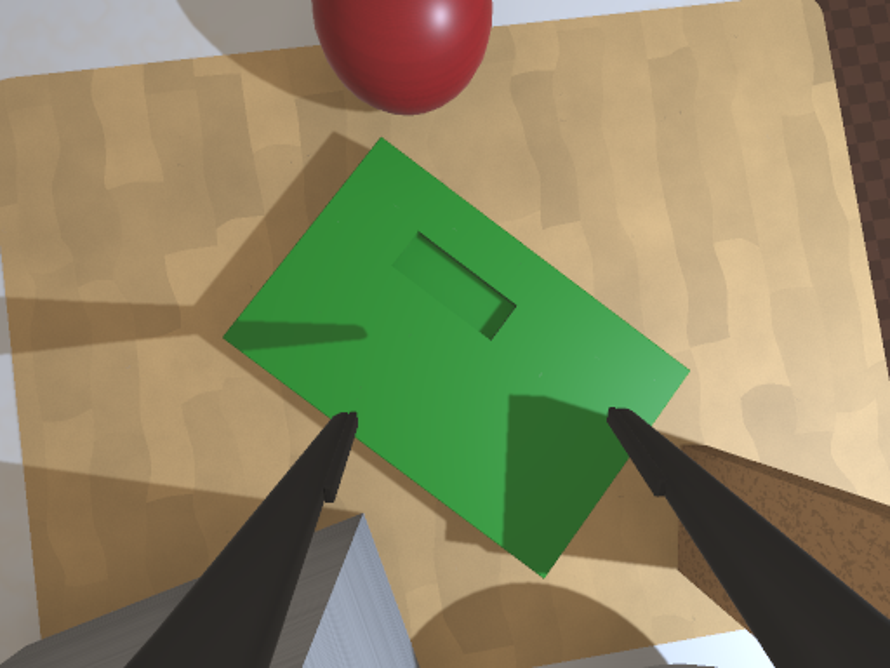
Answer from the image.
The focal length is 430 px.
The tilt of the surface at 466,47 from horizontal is 69 deg.
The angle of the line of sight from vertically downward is 4 deg.
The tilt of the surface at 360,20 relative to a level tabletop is 48 deg.
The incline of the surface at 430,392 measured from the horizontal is 0 deg.
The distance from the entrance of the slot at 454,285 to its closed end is 5 mm.
